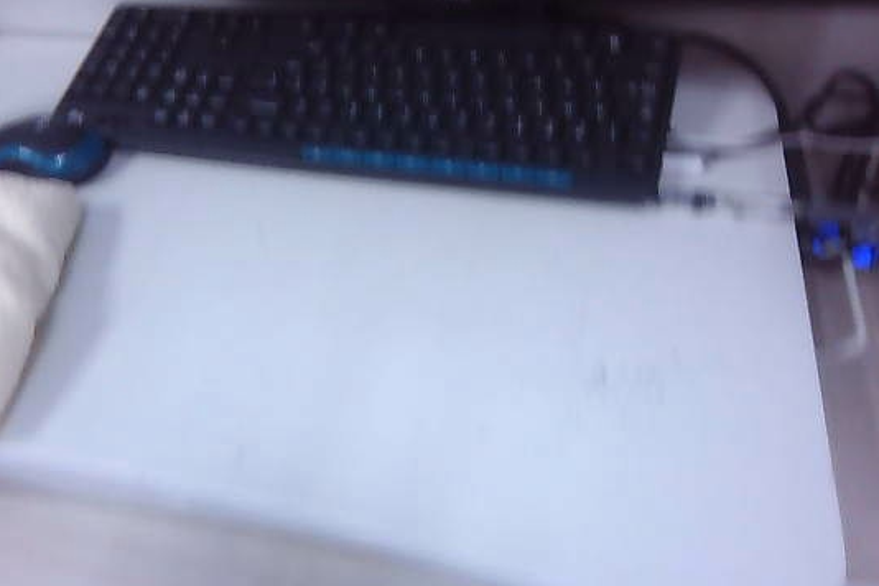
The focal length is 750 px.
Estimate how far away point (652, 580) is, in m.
0.296
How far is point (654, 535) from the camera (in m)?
0.310
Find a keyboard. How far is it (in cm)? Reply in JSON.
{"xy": [547, 106], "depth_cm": 49.1}
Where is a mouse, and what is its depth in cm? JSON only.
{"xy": [50, 147], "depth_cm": 50.8}
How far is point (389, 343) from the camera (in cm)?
40.0
